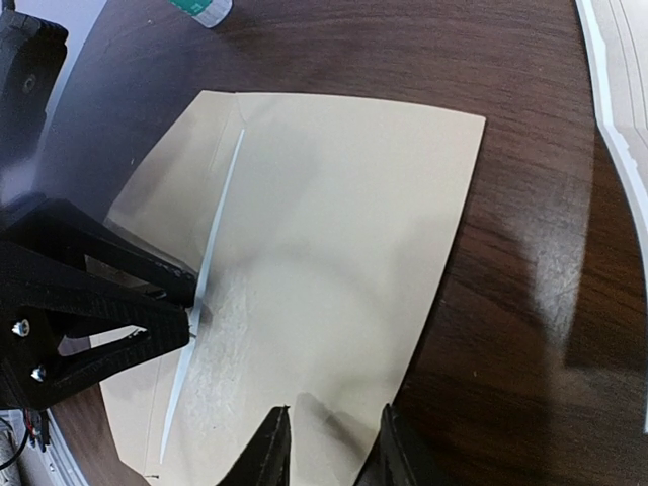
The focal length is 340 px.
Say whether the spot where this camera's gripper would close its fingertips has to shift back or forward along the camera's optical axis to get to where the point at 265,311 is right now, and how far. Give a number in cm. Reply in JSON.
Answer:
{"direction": "forward", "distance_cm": 2.8}

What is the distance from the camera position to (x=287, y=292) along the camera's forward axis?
11.7cm

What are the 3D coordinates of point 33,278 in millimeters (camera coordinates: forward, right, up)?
(79, -92, -12)

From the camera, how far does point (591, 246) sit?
2.88 inches

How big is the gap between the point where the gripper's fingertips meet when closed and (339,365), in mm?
19

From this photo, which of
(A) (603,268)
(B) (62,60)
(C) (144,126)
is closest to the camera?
(A) (603,268)

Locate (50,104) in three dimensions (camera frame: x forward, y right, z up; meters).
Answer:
(0.381, -0.433, 0.211)

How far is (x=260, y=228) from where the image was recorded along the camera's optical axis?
126 mm

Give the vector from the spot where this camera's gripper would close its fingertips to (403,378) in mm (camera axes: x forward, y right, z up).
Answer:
(2, 20, 14)

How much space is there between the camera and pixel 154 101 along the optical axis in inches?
7.52

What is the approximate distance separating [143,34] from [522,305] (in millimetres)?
327

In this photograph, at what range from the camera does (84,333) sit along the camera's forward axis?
0.134 meters

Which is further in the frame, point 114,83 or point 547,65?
point 114,83

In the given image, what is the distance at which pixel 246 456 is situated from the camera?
0.065 meters

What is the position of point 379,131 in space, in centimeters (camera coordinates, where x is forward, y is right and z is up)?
(10.9, 1.7, 3.6)

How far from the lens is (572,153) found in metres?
0.078

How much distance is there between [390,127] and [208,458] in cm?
15.5

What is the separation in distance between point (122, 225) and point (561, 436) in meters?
0.233

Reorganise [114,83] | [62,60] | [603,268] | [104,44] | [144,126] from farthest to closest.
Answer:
[104,44]
[114,83]
[144,126]
[62,60]
[603,268]

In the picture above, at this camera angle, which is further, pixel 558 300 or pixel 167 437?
pixel 167 437

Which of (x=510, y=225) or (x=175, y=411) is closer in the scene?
(x=510, y=225)

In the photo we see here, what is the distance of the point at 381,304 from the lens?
10.0 cm

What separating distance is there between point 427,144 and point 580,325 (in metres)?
0.069

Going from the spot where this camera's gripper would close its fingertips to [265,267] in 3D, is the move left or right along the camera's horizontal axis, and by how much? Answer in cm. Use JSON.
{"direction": "left", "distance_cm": 2.4}

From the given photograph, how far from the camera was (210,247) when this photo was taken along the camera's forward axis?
0.139 meters

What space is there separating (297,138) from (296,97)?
0.062ft

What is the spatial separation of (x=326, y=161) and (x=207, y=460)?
5.43 inches
